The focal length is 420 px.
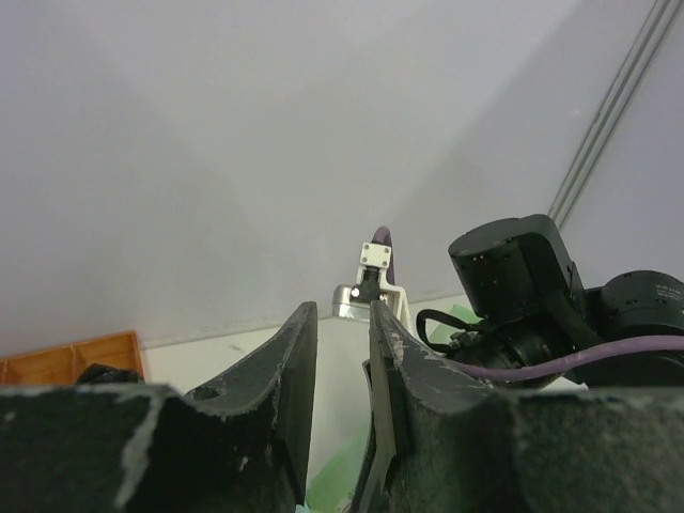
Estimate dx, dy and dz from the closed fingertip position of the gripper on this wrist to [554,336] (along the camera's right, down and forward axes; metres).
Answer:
(0.138, 0.034, 0.125)

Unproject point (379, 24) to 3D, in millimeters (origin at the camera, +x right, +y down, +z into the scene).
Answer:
(42, -312, 557)

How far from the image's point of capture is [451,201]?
0.80 m

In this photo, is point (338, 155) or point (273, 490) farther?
point (338, 155)

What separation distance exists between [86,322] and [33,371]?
100mm

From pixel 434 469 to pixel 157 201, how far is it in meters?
0.60

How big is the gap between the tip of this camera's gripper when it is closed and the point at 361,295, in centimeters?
13.4

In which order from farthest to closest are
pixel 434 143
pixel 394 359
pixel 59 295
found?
pixel 434 143 → pixel 59 295 → pixel 394 359

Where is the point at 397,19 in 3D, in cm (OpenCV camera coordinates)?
(6.6, -32.1, 56.3)

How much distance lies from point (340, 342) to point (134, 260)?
391 millimetres

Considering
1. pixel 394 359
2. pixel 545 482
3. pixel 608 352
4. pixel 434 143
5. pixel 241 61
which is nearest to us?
pixel 545 482

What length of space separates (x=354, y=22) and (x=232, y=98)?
0.617 feet

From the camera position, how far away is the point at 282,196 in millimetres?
652

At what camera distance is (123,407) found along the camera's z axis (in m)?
0.03

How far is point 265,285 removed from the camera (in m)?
0.74

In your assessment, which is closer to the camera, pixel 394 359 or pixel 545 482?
pixel 545 482

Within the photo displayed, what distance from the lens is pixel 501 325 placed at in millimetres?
283

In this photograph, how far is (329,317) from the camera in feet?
2.80

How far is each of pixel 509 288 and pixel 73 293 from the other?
61.4cm

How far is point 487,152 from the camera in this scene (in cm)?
76.8

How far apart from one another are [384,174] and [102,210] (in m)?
0.42

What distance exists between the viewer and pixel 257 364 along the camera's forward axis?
0.09 metres

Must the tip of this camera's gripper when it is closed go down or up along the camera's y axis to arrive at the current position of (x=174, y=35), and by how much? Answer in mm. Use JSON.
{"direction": "up", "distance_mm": 272}

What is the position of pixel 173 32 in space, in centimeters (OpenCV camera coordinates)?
(-20.0, -25.5, 47.1)

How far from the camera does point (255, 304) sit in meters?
0.76

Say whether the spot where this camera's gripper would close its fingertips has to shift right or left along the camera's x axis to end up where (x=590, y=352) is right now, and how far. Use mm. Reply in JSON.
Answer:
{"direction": "right", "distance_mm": 142}
